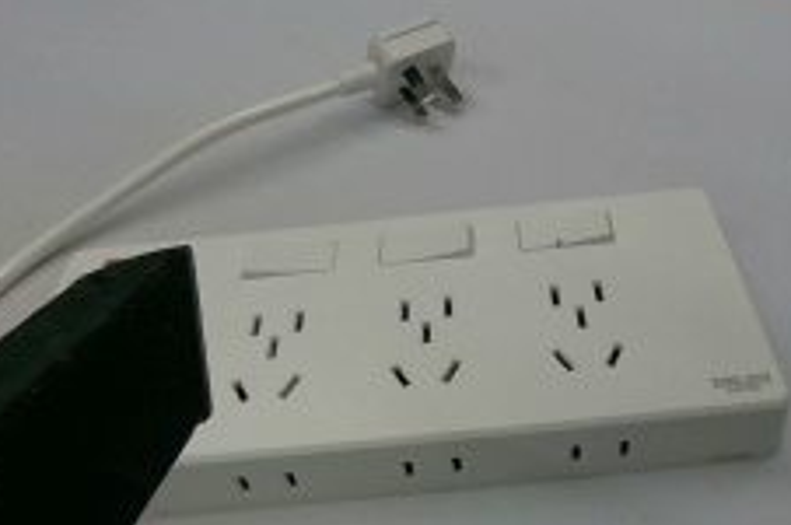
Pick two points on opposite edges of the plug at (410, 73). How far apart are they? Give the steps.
Real size ~ 4.0 cm
Endpoints: (395, 28), (425, 117)
Apparent size = sqrt((425 - 395)**2 + (117 - 28)**2) = 94 px
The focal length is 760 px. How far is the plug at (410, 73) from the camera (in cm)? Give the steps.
Depth = focal length * real size / apparent size = 760 * 4.0 / 94 = 32.3 cm
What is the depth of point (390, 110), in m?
0.34
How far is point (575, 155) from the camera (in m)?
0.31
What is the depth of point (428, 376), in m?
0.20
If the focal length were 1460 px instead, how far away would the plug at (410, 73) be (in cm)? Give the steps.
Depth = focal length * real size / apparent size = 1460 * 4.0 / 94 = 62.1 cm
